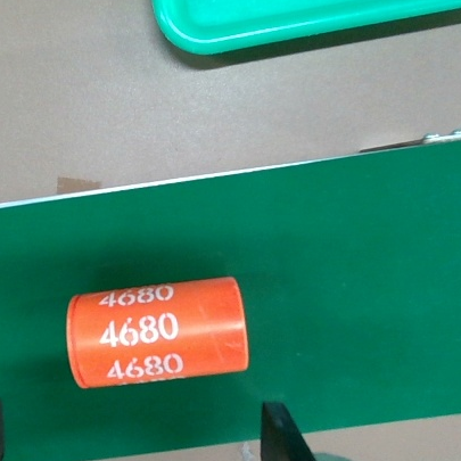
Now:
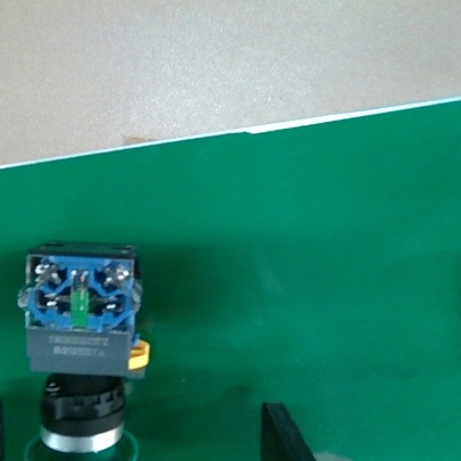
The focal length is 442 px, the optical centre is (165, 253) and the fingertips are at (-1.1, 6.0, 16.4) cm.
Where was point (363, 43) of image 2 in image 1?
[238, 111]
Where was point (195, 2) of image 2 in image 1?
[109, 78]
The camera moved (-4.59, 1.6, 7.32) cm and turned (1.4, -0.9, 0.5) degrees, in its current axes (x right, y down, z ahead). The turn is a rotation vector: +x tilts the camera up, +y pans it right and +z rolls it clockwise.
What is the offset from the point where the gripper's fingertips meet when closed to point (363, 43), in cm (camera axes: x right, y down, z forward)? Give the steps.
Match in image 1: (238, 111)
Lens distortion: small
With the camera's turn undone = (238, 111) rotated by (-1.4, 0.9, -0.5) degrees = (243, 122)
Parallax in x = 243 - 363 = -120 px
Pixels from centre = 243 - 165 = 78 px
Depth = (focal length * move right - pixels from centre * move ahead) / parallax = (442 * (-4.59) - 78 * 7.32) / (-120) = (-2028.78 - 570.96) / (-120) = -2599.74 / (-120) = 21.7 cm
Right of the camera = (x - centre x) * depth / focal length = (363 - 165) * 21.7 / 442 = 9.7 cm
Down from the camera = (y - centre y) * depth / focal length = (43 - 253) * 21.7 / 442 = -10.3 cm
Offset = (right, down, depth) - fingertips = (9.7, -10.3, 21.7) - (-1.1, 6.0, 16.4) = (10.8, -16.3, 5.3) cm
Between the fingers? no
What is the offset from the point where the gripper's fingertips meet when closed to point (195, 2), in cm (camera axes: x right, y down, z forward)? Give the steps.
Match in image 1: (109, 78)
Lens distortion: small
With the camera's turn undone = (109, 78) rotated by (-1.4, 0.9, -0.5) degrees = (115, 91)
Parallax in y = 91 - 2 = 89 px
Pixels from centre = 91 - 253 = -162 px
Depth = (focal length * move down - pixels from centre * move ahead) / parallax = (442 * 1.6 - (-162) * 7.32) / 89 = (707.2 - (-1185.84)) / 89 = 1893.04 / 89 = 21.3 cm
Right of the camera = (x - centre x) * depth / focal length = (195 - 165) * 21.3 / 442 = 1.4 cm
Down from the camera = (y - centre y) * depth / focal length = (2 - 253) * 21.3 / 442 = -12.1 cm
Offset = (right, down, depth) - fingertips = (1.4, -12.1, 21.3) - (-1.1, 6.0, 16.4) = (2.5, -18.1, 4.9) cm
Between the fingers? no
